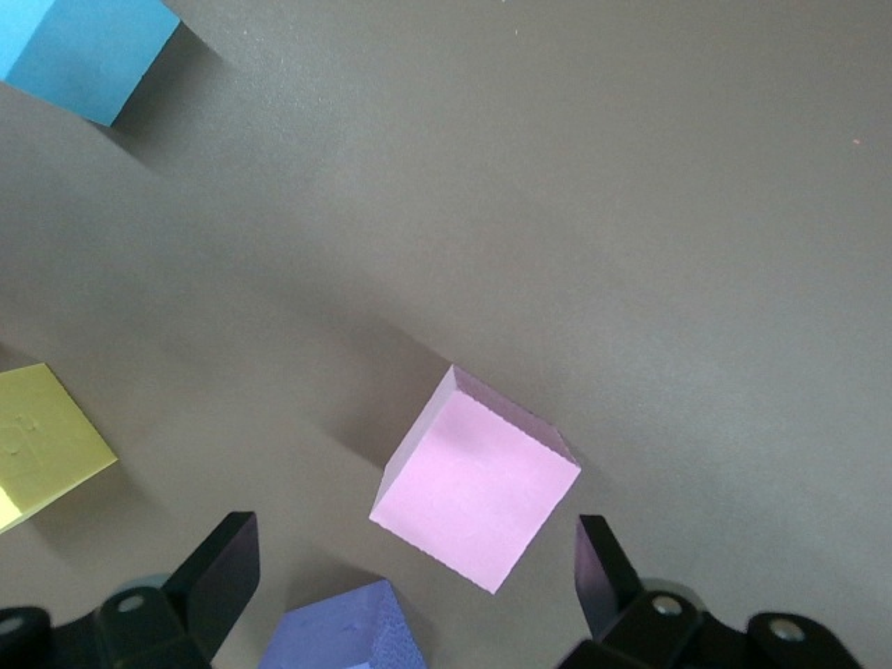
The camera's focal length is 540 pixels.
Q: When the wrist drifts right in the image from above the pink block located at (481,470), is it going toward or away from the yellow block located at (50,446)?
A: Away from
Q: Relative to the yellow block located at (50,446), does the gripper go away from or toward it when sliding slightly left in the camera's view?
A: Toward
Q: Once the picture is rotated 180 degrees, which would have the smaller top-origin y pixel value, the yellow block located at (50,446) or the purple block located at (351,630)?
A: The purple block
